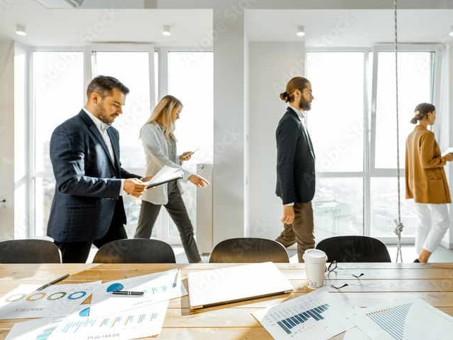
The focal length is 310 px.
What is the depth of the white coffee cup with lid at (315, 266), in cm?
112.1
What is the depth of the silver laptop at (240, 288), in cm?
112.5
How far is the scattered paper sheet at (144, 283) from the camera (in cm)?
108.2
